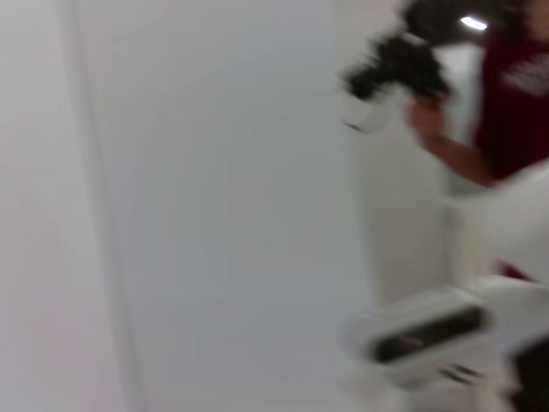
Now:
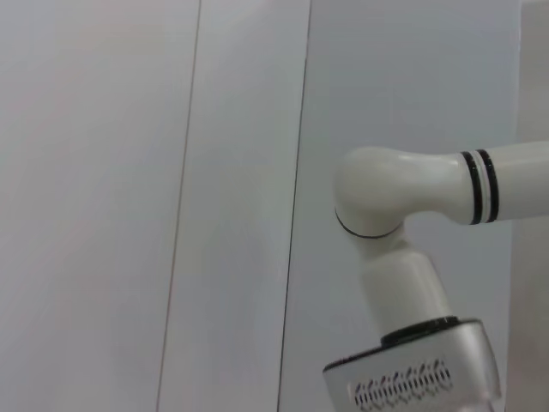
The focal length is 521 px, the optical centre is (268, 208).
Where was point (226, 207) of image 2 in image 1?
out of view
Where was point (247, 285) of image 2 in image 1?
[53, 318]
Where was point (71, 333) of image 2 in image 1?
out of view
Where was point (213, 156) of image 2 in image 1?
out of view
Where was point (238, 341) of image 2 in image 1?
[54, 397]
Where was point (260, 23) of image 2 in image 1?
out of view
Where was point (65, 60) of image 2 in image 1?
out of view
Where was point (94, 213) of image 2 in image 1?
out of view
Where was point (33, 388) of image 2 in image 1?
out of view
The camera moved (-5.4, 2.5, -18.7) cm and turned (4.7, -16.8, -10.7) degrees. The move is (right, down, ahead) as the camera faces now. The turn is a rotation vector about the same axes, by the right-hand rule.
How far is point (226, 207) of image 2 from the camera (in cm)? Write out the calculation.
Same point in image 1: out of view, so can't triangulate
Depth by eye ≈ 76.8 cm
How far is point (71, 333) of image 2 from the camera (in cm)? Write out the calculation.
Same point in image 1: out of view, so can't triangulate
Depth by eye ≈ 52.1 cm
